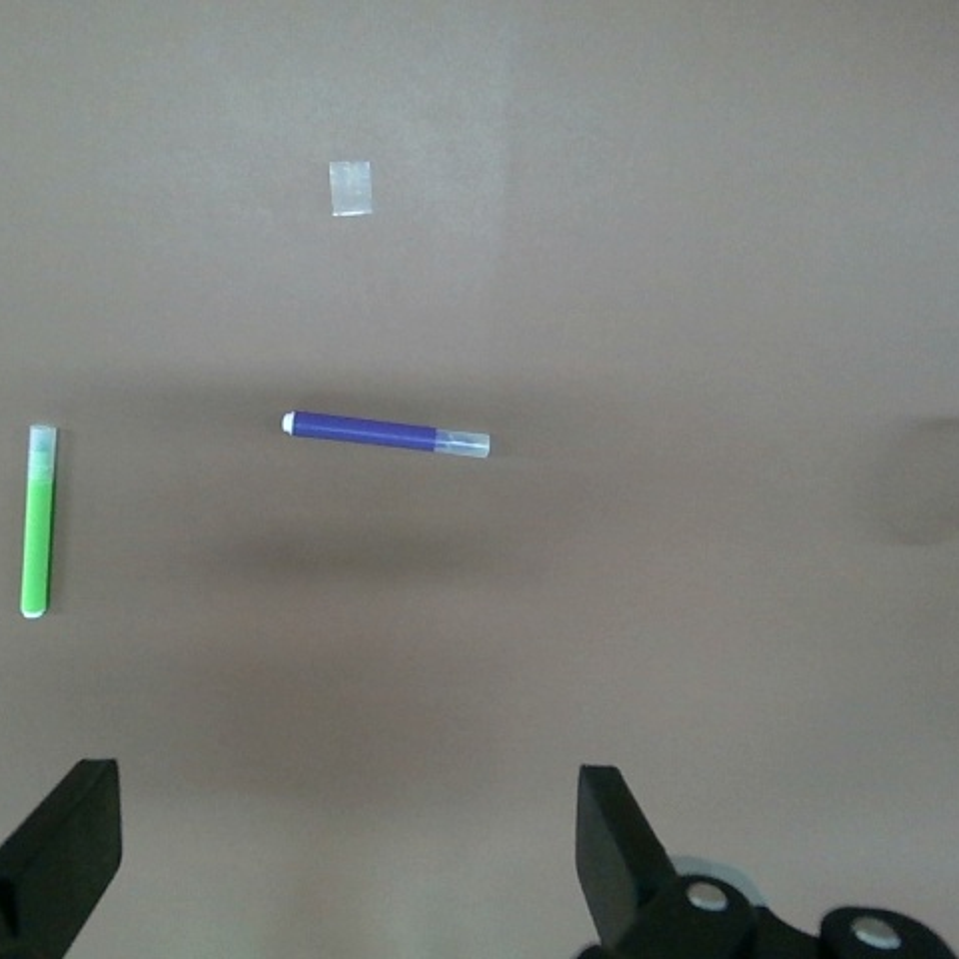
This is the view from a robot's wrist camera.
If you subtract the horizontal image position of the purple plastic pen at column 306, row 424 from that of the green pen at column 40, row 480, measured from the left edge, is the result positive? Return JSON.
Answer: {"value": "no"}
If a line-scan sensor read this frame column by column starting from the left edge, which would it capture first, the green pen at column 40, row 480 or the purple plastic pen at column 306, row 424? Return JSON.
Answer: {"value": "the green pen"}
